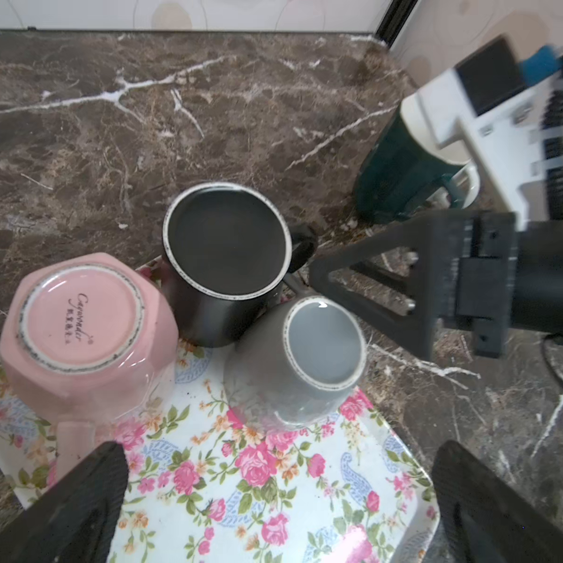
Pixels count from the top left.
- If I nudge the pink mug near [81, 331] horizontally to decrease its separation from the gripper, does it move right or left?
- Right
- Would a small pan to the left move the pink mug near [81, 331] closer to the edge of the picture?
- No
- Rotate this image 180 degrees: would the teal mug near [393, 179] then appear higher than the grey mug near [300, 360]?
- No
- If a depth cutoff kept only the closer of the teal mug near [393, 179] and the black mug near [227, 249], would the teal mug near [393, 179] be cut out?
- Yes
- If columns are counted from the image's right edge, is the teal mug near [393, 179]'s column number minus the black mug near [227, 249]'s positive or negative?
- Negative
